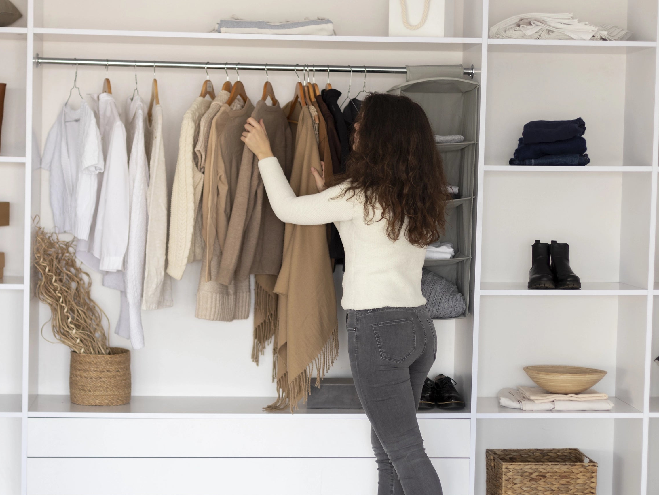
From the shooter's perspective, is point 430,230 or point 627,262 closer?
point 430,230

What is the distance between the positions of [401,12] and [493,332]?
1318 mm

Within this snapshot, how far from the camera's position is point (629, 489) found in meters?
3.51

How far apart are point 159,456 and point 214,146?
1116 millimetres

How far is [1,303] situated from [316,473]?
1397mm

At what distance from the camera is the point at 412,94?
350cm

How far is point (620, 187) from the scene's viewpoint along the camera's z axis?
3697mm

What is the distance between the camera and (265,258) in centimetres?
325

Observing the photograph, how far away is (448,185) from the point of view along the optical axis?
10.3 ft

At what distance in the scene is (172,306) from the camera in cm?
353

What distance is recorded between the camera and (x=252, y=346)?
3.56 meters

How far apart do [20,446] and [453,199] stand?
1.95m

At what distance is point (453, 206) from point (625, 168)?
64cm

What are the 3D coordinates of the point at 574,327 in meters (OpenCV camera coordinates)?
(1.01, 0.33, 3.72)

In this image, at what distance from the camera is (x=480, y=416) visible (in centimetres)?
332

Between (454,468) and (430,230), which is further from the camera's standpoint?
(454,468)

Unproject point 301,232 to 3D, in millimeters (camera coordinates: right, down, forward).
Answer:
(-96, -52, 3186)

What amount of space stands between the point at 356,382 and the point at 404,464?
299 mm

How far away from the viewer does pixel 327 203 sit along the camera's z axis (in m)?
2.83

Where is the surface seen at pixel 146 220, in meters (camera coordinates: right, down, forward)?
(-0.66, -0.10, 3.31)

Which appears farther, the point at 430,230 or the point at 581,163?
the point at 581,163
